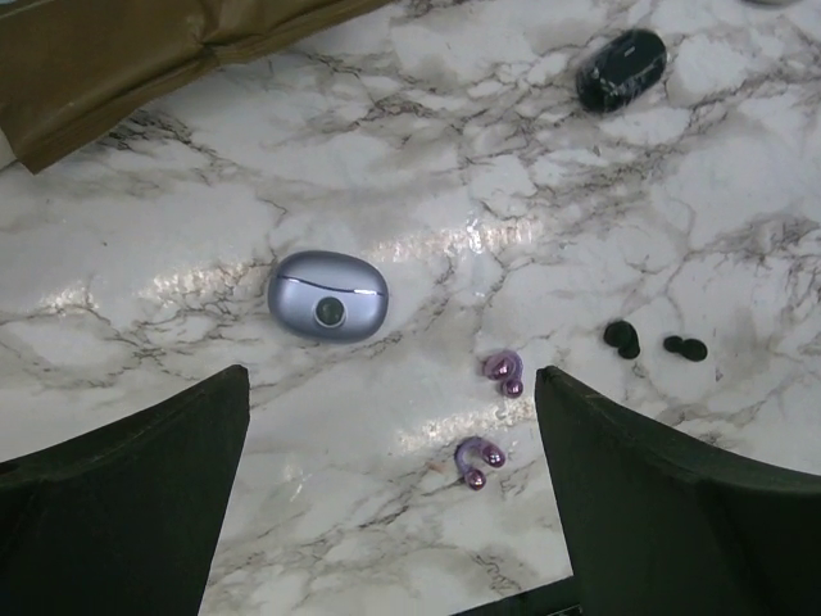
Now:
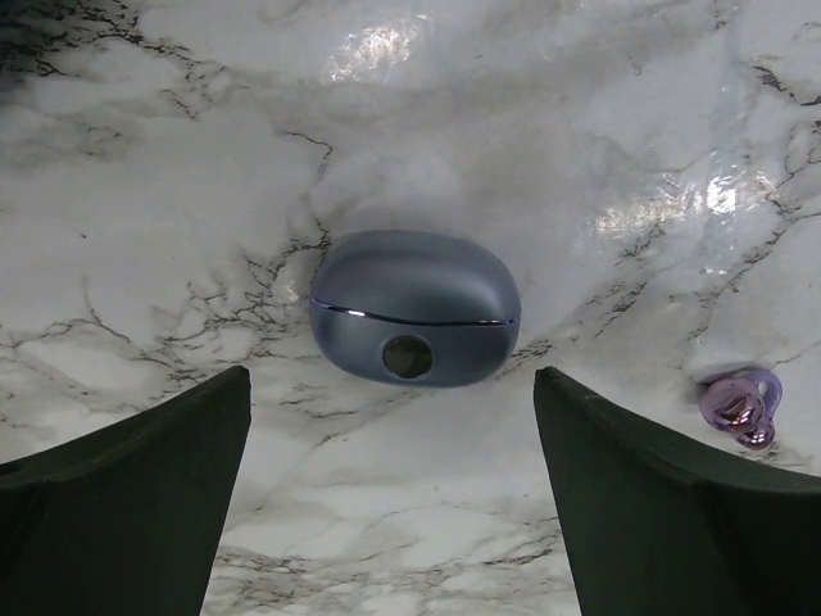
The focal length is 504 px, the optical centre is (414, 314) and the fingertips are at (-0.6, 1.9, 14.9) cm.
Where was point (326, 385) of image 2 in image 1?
[257, 362]
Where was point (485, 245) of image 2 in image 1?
[369, 262]
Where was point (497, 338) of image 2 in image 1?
[379, 305]
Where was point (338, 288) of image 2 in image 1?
[292, 269]
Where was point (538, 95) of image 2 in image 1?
[392, 200]
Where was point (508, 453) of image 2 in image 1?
[377, 417]
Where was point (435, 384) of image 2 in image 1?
[342, 336]
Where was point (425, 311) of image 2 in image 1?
[341, 283]
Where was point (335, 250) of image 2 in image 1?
[285, 259]
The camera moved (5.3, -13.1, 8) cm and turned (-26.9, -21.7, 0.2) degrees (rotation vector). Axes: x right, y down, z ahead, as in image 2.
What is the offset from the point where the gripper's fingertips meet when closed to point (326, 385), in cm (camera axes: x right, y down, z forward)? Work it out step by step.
Same point in image 1: (257, 362)
Lens distortion: small
With the camera's turn undone = (257, 362) rotated by (26.9, 21.7, -0.2) degrees = (452, 116)
Shift in y = 116 - 385 = -269 px
Pixels from centre = 116 - 314 = -198 px
Depth = (focal length * move down - pixels from centre * move ahead) / shift = (504 * (-13.1) - (-198) * 8) / (-269) = (-6602.4 - (-1584)) / (-269) = -5018.4 / (-269) = 18.7 cm
Right of the camera = (x - centre x) * depth / focal length = (326 - 414) * 18.7 / 504 = -3.3 cm
Down from the camera = (y - centre y) * depth / focal length = (385 - 314) * 18.7 / 504 = 2.6 cm
Offset = (right, down, depth) - fingertips = (-3.3, 2.6, 18.7) - (-0.6, 1.9, 14.9) = (-2.7, 0.7, 3.8) cm
Between the fingers? no
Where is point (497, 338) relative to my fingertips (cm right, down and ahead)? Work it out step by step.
Same point in image 1: (379, 305)
Lens distortion: small
With the camera's turn undone = (379, 305) rotated by (26.9, 21.7, -0.2) degrees = (587, 36)
Shift in y = 36 - 338 = -302 px
Pixels from centre = 36 - 314 = -278 px
Depth = (focal length * move down - pixels from centre * move ahead) / shift = (504 * (-13.1) - (-278) * 8) / (-302) = (-6602.4 - (-2224)) / (-302) = -4378.4 / (-302) = 14.5 cm
Right of the camera = (x - centre x) * depth / focal length = (497 - 414) * 14.5 / 504 = 2.4 cm
Down from the camera = (y - centre y) * depth / focal length = (338 - 314) * 14.5 / 504 = 0.7 cm
Offset = (right, down, depth) - fingertips = (2.4, 0.7, 14.5) - (-0.6, 1.9, 14.9) = (3.0, -1.2, -0.4) cm
Between the fingers? maybe
